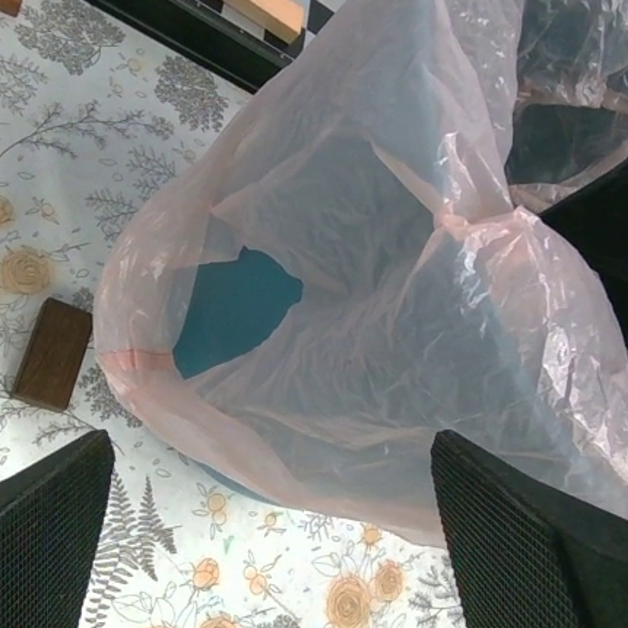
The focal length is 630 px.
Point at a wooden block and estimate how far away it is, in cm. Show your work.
Position in the image: (54, 354)
Edges: (38, 404), (70, 306)
Size in pixels = sqrt((70 - 38)^2 + (404 - 306)^2) = 103 px
Physical size ≈ 5.9 cm
Depth = focal length * physical size / size in pixels = 630 * 5.9 / 103 = 36.1 cm
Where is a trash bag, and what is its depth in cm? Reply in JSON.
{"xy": [454, 108], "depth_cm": 15.1}
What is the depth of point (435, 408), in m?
0.167
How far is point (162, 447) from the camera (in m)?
0.392
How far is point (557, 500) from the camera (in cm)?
10.1
